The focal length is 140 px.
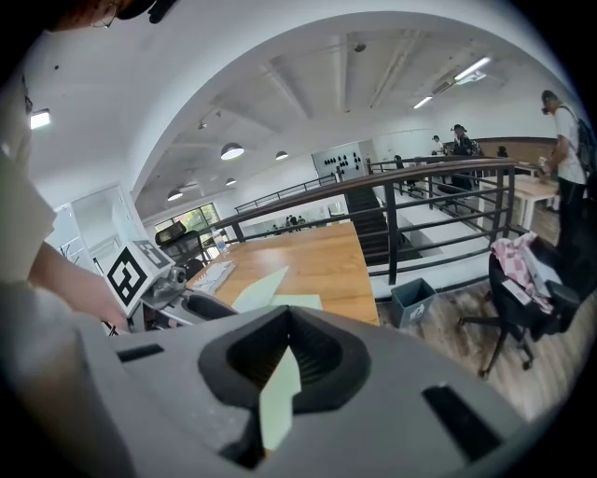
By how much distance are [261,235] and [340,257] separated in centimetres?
83.3

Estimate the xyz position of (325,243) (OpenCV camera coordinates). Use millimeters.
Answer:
(177, 19, 694)

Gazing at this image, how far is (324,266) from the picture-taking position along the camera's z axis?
0.530 meters

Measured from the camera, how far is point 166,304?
14.3 cm

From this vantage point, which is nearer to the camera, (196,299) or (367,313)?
(196,299)

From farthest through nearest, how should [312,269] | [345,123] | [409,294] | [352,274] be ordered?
1. [345,123]
2. [409,294]
3. [312,269]
4. [352,274]

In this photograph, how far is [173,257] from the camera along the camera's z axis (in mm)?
1247

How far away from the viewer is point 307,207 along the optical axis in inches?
267.51

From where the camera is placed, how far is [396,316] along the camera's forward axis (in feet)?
2.533

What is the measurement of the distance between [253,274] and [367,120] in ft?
23.569

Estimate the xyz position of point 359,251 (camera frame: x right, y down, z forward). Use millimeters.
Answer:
(283, 49, 536)

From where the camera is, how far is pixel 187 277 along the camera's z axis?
1307 mm

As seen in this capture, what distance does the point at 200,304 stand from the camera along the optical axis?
20.4 cm

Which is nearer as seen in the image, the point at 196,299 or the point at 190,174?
the point at 196,299

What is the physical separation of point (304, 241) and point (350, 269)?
14.19 inches

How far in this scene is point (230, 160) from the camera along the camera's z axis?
5.756 m

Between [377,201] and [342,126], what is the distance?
11.505 feet
